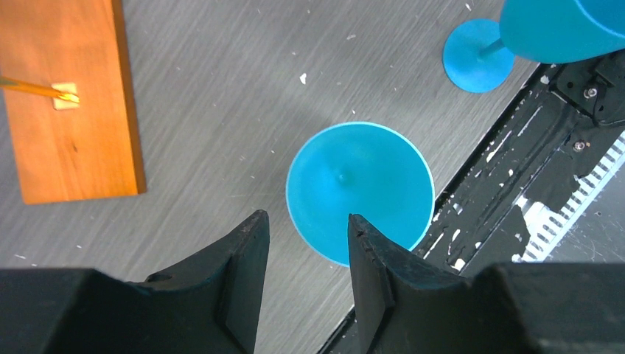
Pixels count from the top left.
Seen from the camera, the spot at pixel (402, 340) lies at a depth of 64 mm.
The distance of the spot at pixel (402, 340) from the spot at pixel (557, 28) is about 216 mm.
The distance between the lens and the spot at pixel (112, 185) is 323 mm.
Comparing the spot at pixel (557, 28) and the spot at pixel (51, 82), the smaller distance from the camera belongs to the spot at pixel (557, 28).
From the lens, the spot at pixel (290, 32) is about 328 mm away.
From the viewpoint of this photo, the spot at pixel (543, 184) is 339 mm away.
